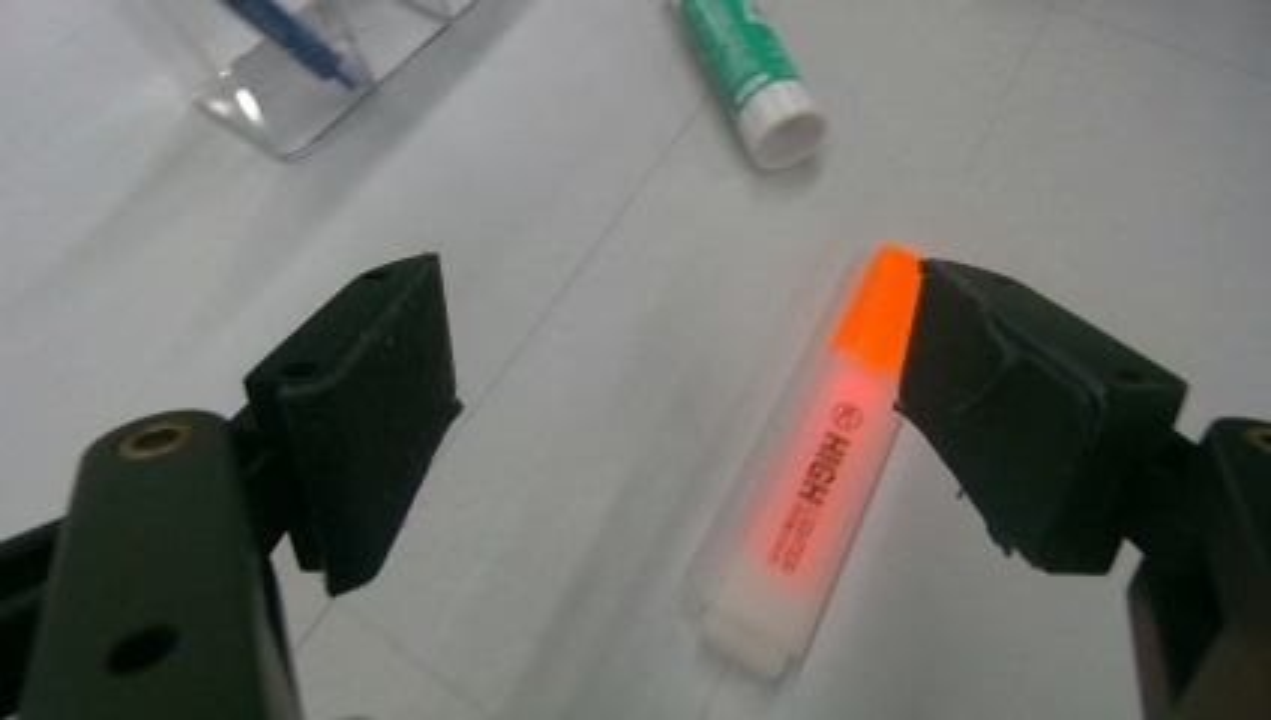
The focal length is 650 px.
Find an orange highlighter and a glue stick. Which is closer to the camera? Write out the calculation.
Orange highlighter: at (768, 589), depth ~ 14.9 cm
Glue stick: at (777, 118), depth ~ 19.7 cm
Depths: 14.9 < 19.7
Answer: orange highlighter
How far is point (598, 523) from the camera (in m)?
0.172
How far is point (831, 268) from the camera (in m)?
0.201
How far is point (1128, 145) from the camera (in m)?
0.218
